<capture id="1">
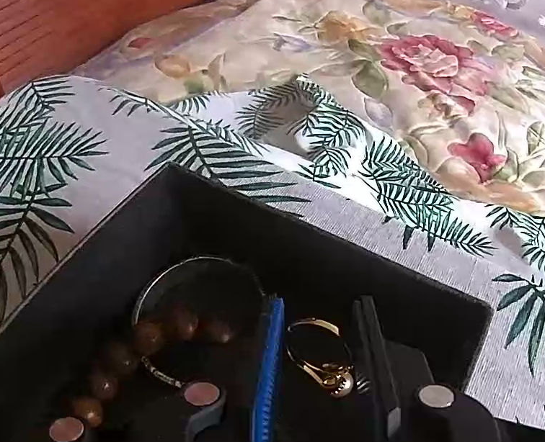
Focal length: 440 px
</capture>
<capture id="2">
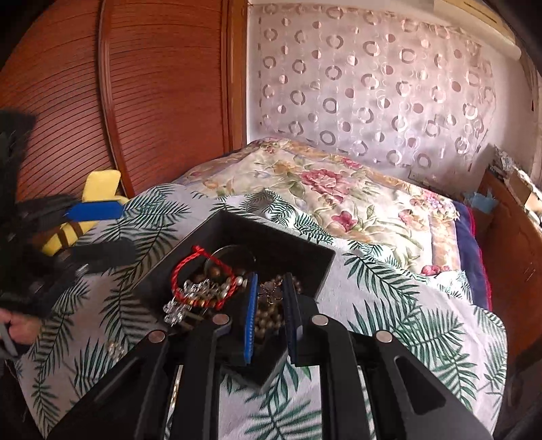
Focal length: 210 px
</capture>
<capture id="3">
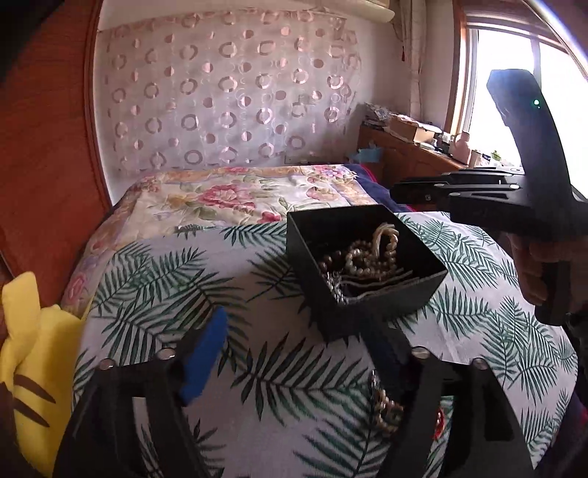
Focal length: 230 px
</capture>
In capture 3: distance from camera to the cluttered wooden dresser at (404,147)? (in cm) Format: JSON {"result_cm": 152.5}
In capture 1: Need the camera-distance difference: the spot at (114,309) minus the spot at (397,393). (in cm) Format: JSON {"result_cm": 8.7}
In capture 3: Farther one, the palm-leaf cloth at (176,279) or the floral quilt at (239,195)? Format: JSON {"result": "floral quilt"}
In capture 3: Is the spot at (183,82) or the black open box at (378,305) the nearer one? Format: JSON {"result": "black open box at (378,305)"}
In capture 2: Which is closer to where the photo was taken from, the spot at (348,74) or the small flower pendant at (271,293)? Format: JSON {"result": "small flower pendant at (271,293)"}
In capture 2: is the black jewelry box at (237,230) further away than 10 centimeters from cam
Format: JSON {"result": true}
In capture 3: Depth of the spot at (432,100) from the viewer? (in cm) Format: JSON {"result_cm": 143.4}
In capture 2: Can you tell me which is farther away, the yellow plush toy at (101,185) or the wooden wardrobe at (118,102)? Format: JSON {"result": "wooden wardrobe"}
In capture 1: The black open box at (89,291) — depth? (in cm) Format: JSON {"result_cm": 15.2}
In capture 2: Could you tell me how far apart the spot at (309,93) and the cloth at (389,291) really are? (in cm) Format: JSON {"result_cm": 196.5}
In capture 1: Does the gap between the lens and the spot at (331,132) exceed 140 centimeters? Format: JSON {"result": false}
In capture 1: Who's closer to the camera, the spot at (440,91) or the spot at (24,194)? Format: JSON {"result": "spot at (24,194)"}
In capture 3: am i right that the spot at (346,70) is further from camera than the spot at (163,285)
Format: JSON {"result": true}
